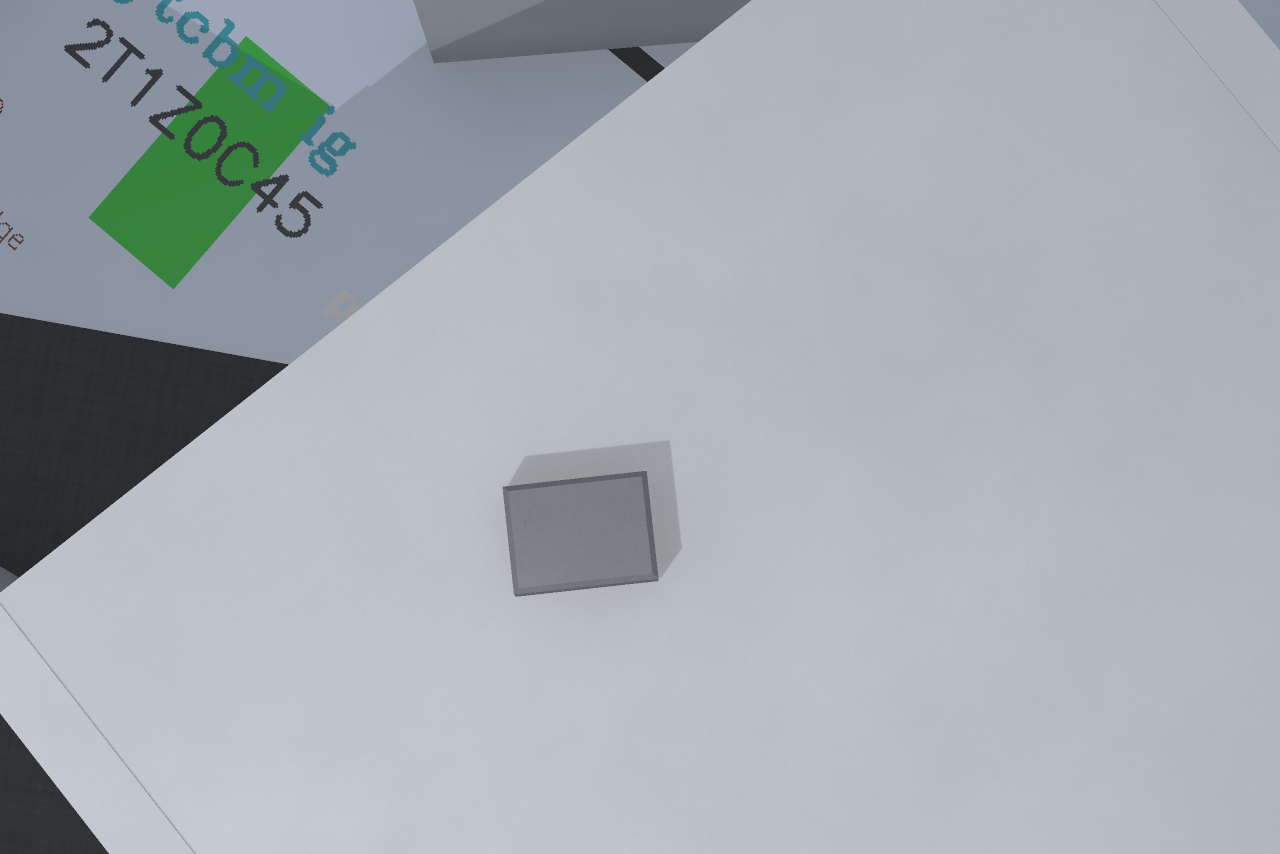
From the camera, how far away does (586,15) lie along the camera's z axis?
1.012 metres

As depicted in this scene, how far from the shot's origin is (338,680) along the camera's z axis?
0.784 m

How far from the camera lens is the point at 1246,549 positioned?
2.576 feet

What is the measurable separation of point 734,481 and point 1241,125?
148 millimetres

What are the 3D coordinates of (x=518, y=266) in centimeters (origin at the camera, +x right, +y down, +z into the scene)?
(-2.9, -3.8, 79.3)

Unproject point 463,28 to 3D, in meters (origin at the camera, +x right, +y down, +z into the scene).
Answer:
(-0.054, -0.121, 1.016)

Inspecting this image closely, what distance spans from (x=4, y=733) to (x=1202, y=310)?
43.4 centimetres

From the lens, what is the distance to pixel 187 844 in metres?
0.780

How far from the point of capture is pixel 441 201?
1060mm

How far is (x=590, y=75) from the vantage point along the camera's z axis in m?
1.064

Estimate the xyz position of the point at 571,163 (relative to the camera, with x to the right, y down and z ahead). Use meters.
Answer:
(-0.016, -0.063, 0.796)

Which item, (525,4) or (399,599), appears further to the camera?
(525,4)

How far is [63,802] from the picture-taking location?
1041 millimetres

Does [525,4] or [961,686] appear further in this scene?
[525,4]

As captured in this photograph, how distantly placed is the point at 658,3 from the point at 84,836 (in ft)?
1.027

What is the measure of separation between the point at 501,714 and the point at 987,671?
0.375 ft

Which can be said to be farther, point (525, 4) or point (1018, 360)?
point (525, 4)

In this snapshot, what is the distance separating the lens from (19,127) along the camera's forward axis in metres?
1.063

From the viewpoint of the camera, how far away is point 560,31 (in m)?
1.030

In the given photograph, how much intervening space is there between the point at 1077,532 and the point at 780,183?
108 millimetres

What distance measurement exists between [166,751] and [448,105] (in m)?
0.336
